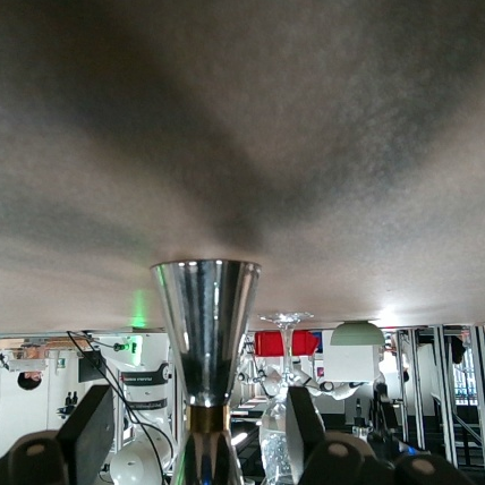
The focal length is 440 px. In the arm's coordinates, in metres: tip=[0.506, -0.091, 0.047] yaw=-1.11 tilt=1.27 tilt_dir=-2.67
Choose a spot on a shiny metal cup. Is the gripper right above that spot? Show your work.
Shiny metal cup: at (207, 294)
Going straight down, the gripper lands at: (194, 301)
Gap right in the picture ≈ 0.006 m
Gap up in the picture ≈ 0.026 m
Picture right, in the arm's axes = (cos(yaw), sin(yaw)) = (cos(-1.11), sin(-1.11)) = (0.445, -0.896)
Picture up, in the arm's axes = (-sin(yaw), cos(yaw)) = (0.896, 0.445)
Move = gap right · picture right + gap up · picture up = 0.006 · (0.445, -0.896) + 0.026 · (0.896, 0.445) = (0.026, 0.006) m
New position = tip + move = (0.506, -0.091) + (0.026, 0.006) = (0.532, -0.085) m
Length of the move = √(0.026² + 0.006²) = 0.027 m
Lined up (within 0.02 m)? 0.027 ≥ 0.02, so no
